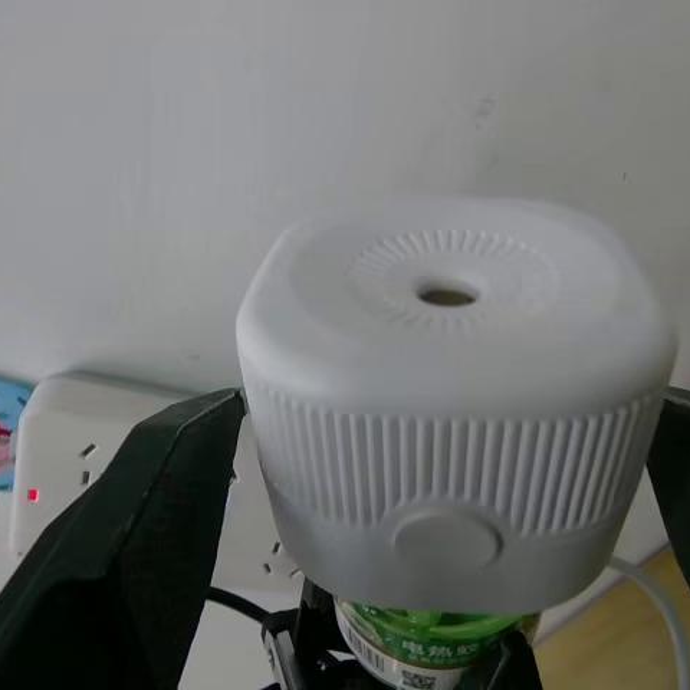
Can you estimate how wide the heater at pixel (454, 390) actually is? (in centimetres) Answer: 5.3 cm
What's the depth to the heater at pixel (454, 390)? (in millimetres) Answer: 62 mm
